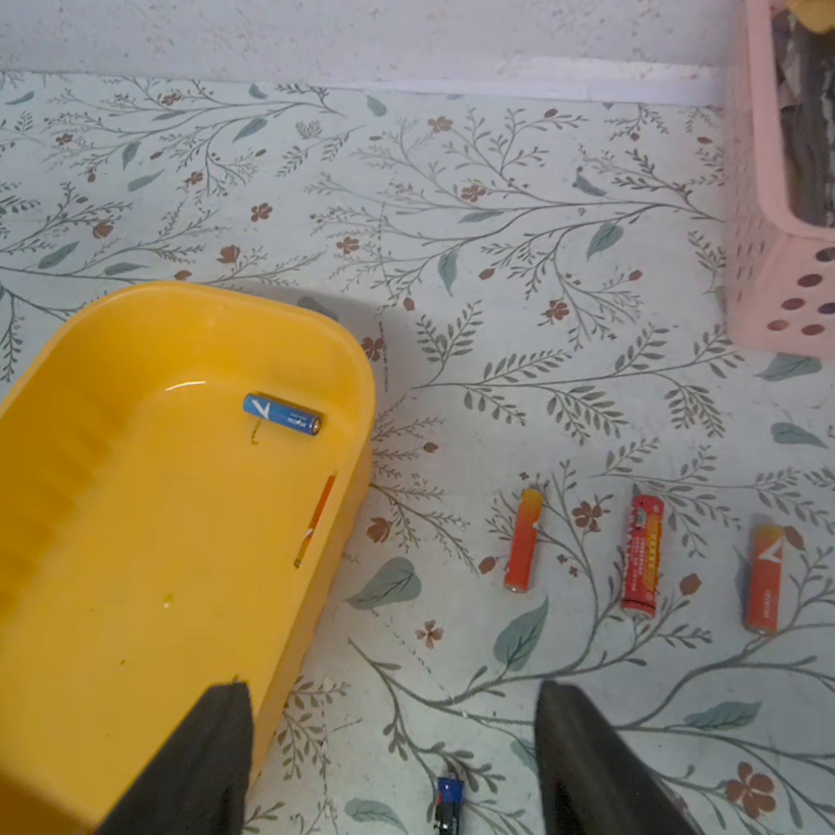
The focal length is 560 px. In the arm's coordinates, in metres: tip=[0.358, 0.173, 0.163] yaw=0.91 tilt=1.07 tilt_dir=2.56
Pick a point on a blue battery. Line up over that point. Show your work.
Blue battery: pixel (261, 404)
Where the gripper would land: (447, 773)
Gap right in the image ≈ -0.092 m
Gap up in the image ≈ 0.155 m
Image right, in the arm's axes = (cos(yaw), sin(yaw)) = (cos(0.91), sin(0.91)) = (0.614, 0.790)
Image up, in the arm's axes = (-sin(yaw), cos(yaw)) = (-0.790, 0.614)
Move = gap right × image right + gap up × image up = -0.092 × (0.614, 0.790) + 0.155 × (-0.790, 0.614) = (-0.179, 0.022) m
Goal = tip + move = (0.358, 0.173) + (-0.179, 0.022) = (0.179, 0.195) m
Distance to move = √((-0.179)² + 0.022²) = 0.180 m
Lined up before moving (within 0.02 m)? 0.180 ≥ 0.02, so no
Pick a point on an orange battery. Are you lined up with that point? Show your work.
Orange battery: pixel (770, 537)
Where the gripper would land: (447, 773)
Gap right in the image ≈ 0.140 m
Gap up in the image ≈ 0.079 m
Image right, in the arm's axes = (cos(yaw), sin(yaw)) = (cos(0.91), sin(0.91)) = (0.614, 0.790)
Image up, in the arm's axes = (-sin(yaw), cos(yaw)) = (-0.790, 0.614)
Move = gap right × image right + gap up × image up = 0.140 × (0.614, 0.790) + 0.079 × (-0.790, 0.614) = (0.024, 0.159) m
Goal = tip + move = (0.358, 0.173) + (0.024, 0.159) = (0.382, 0.332) m
Distance to move = √(0.024² + 0.159²) = 0.161 m
Lined up (within 0.02 m)? 0.161 ≥ 0.02, so no
